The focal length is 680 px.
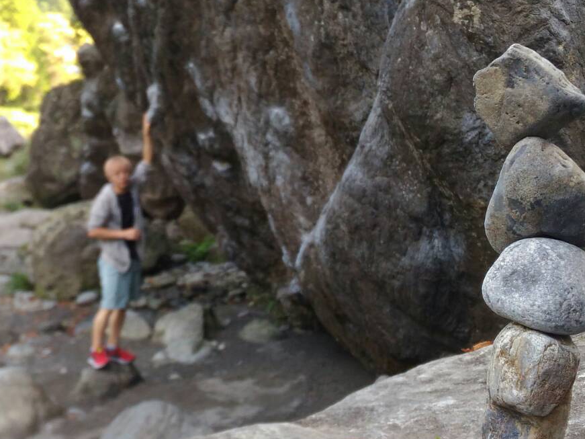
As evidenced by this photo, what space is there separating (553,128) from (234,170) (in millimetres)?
5792

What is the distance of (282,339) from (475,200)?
4703 millimetres

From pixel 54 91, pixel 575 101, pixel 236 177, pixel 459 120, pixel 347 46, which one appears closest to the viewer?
pixel 575 101

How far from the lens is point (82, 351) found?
8359 millimetres

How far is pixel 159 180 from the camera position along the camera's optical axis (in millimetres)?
12814

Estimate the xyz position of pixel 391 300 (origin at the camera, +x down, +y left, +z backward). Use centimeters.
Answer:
(58, -70, -496)

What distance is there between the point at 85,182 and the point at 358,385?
11264 millimetres

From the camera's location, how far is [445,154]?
391 centimetres

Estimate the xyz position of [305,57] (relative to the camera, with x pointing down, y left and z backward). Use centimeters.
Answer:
(-130, -10, -553)

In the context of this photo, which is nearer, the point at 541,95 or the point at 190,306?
the point at 541,95

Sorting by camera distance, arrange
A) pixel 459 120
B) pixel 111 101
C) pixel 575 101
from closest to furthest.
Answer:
pixel 575 101 → pixel 459 120 → pixel 111 101

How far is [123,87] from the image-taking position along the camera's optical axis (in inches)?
406

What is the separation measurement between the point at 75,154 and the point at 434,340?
13.7 metres

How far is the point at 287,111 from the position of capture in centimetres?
601

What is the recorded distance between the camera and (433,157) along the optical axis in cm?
399

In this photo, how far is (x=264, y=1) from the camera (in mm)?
5882

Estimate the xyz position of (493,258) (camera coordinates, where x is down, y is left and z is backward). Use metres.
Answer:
(0.23, -1.16, -4.05)

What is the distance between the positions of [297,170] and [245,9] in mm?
1511

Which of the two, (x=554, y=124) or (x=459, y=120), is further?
(x=459, y=120)

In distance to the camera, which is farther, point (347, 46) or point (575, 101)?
point (347, 46)

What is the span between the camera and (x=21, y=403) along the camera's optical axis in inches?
242

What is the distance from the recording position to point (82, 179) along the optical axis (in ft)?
53.1

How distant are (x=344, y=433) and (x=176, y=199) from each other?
1045 centimetres
